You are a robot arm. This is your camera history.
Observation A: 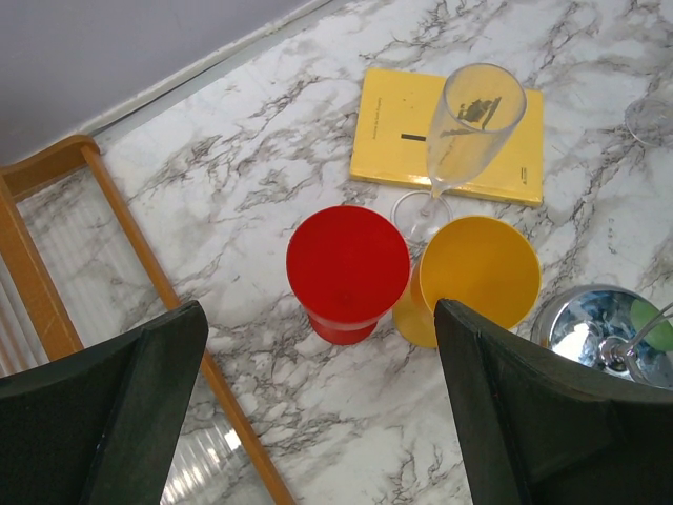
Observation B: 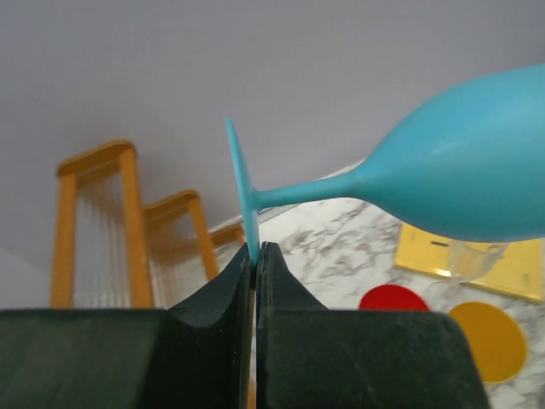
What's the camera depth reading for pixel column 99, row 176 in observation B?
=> about 0.459 meters
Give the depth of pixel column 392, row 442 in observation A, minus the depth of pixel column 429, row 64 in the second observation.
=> -0.233 meters
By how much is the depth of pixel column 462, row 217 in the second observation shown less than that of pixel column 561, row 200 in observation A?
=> 0.346 meters
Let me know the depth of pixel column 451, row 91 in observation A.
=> about 0.273 meters
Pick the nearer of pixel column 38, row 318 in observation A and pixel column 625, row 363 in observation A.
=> pixel column 38, row 318 in observation A
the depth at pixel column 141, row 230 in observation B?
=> about 0.364 meters
